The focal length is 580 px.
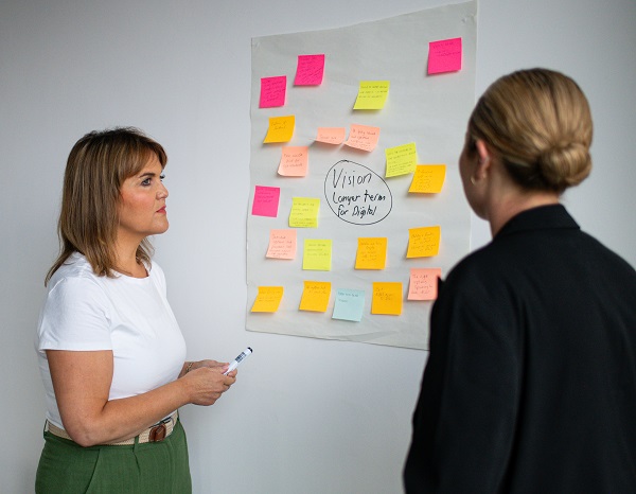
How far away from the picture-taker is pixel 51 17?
2.27 m

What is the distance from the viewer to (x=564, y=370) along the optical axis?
779 mm

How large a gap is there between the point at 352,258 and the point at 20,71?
161cm

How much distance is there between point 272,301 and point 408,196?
564 mm

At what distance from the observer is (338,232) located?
178 centimetres

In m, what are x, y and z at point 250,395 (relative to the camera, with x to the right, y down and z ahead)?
(-0.23, 0.50, 1.93)

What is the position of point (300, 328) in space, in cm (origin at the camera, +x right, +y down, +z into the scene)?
(-6, 26, 184)

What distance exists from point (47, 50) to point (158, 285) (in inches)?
50.2

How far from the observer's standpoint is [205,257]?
6.61 feet

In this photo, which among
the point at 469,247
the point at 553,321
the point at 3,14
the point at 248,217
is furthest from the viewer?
the point at 3,14

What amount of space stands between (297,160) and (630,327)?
1208 mm

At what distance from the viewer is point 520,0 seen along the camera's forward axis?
1547 millimetres

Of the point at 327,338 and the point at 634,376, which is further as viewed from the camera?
the point at 327,338

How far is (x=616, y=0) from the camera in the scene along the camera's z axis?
1.47 m

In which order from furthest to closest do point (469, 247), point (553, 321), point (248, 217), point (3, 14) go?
point (3, 14) → point (248, 217) → point (469, 247) → point (553, 321)

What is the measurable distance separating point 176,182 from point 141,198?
560mm

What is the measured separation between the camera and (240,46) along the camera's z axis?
1.94m

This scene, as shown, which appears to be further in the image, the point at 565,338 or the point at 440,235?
the point at 440,235

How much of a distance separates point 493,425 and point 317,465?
46.9 inches

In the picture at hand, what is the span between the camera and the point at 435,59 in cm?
162

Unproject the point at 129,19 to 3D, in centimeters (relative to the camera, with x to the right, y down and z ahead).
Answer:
(-69, -84, 213)

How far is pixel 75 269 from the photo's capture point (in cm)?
138

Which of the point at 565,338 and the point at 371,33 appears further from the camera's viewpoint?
the point at 371,33
